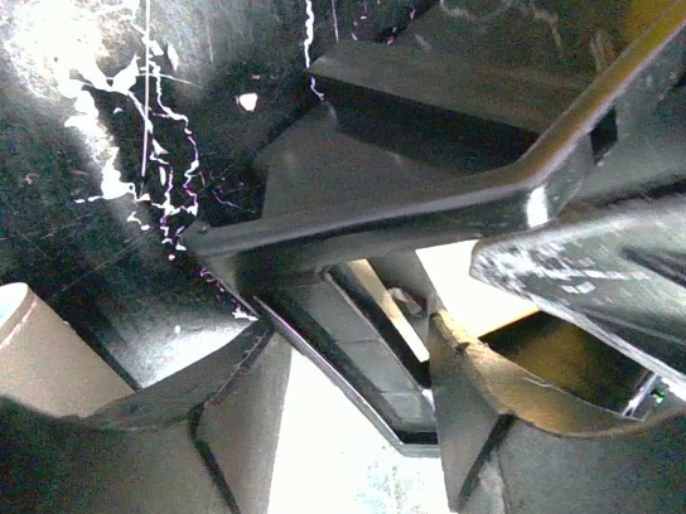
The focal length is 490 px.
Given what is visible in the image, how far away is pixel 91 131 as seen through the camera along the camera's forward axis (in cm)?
10.5

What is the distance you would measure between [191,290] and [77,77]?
2.27 inches

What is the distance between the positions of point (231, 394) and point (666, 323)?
0.09 metres

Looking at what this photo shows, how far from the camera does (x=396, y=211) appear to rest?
3.18 inches

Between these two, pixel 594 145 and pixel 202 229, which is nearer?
pixel 594 145

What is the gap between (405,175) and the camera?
95 millimetres

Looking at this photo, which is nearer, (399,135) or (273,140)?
(399,135)

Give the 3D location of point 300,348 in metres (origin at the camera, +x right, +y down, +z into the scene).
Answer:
(-0.011, 0.024, 0.128)

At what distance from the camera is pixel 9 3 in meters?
0.09

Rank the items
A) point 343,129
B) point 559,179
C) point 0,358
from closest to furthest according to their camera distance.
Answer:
1. point 559,179
2. point 0,358
3. point 343,129

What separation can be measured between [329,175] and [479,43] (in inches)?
1.88

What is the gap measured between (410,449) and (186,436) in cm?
10.9

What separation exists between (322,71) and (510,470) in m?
0.10

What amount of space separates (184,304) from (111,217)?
1.24 inches

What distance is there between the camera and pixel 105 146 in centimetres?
10.8

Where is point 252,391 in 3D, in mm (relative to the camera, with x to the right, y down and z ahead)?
(-18, 27, 99)

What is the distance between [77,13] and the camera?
95mm

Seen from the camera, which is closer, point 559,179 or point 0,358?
point 559,179

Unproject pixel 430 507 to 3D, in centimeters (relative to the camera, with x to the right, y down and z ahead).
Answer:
(5.1, 14.5, 28.1)

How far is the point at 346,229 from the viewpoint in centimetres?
8.7

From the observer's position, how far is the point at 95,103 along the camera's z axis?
10.3cm

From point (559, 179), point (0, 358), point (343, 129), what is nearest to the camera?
point (559, 179)

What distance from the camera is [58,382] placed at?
105 mm
